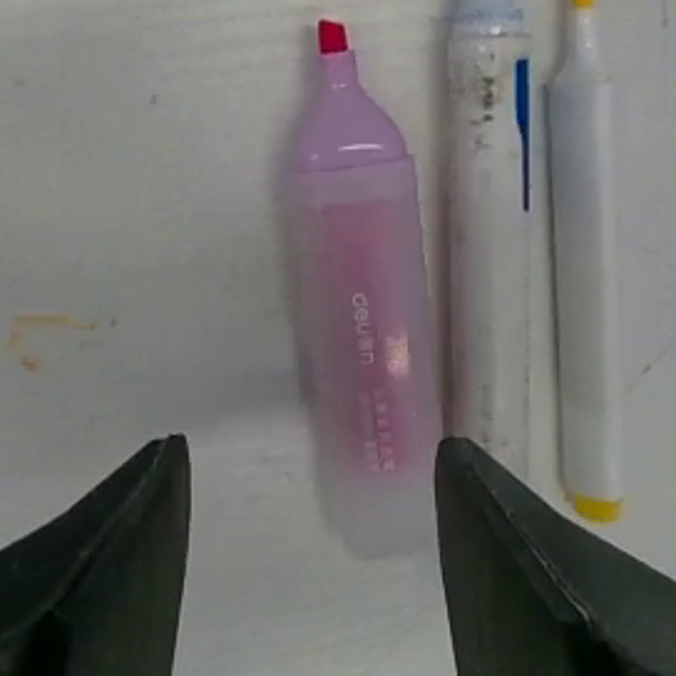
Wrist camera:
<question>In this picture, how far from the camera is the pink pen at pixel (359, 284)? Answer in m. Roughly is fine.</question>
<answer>0.19</answer>
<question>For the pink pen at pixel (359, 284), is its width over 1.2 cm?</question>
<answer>Yes.</answer>
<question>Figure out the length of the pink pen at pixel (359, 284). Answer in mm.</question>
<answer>109</answer>
